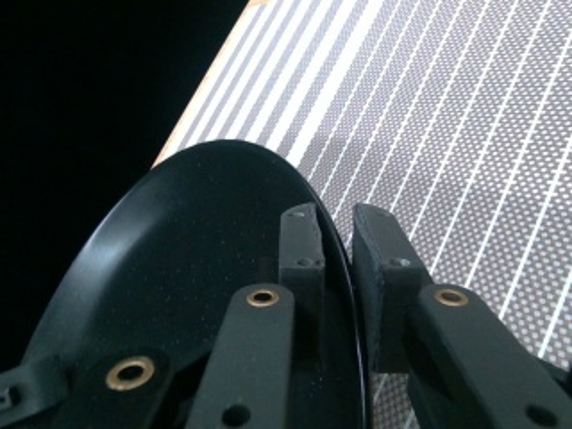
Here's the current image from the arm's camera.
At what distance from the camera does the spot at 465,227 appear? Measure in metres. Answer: 0.129
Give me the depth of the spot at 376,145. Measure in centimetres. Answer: 17.0
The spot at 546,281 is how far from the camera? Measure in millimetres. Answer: 108
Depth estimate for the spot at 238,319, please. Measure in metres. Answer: 0.063
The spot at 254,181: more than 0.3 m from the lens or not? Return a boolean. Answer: False
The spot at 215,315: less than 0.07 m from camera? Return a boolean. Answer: False
